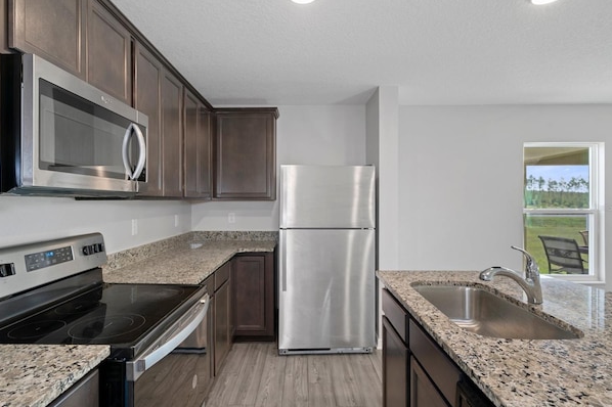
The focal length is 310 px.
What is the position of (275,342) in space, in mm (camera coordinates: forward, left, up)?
(3016, 295, -1349)

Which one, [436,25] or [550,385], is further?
[436,25]

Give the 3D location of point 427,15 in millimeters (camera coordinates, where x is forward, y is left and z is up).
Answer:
(1774, -679, 1052)

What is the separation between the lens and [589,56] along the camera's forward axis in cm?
234

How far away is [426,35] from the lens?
78.0 inches

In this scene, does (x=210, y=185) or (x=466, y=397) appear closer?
(x=466, y=397)

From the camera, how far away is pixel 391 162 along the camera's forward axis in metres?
2.94

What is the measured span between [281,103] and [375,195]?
1466 millimetres

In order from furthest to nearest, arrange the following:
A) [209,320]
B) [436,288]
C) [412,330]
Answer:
1. [209,320]
2. [436,288]
3. [412,330]

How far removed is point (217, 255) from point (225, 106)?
174cm

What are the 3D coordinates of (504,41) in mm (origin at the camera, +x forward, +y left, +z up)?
(2075, -1296, 1061)

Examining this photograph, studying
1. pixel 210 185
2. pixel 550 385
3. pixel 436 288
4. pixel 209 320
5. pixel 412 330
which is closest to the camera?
pixel 550 385

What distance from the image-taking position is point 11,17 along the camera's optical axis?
1.00 m

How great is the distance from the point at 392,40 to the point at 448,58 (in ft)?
1.87

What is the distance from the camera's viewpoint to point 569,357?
868mm

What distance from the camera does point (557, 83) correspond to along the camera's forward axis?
2871mm

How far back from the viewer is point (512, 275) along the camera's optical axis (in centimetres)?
138

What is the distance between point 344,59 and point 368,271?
5.74 feet

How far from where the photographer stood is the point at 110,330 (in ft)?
3.73

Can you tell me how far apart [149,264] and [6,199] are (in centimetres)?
101

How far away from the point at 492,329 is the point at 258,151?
2.46 metres

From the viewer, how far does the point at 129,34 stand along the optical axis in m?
1.77
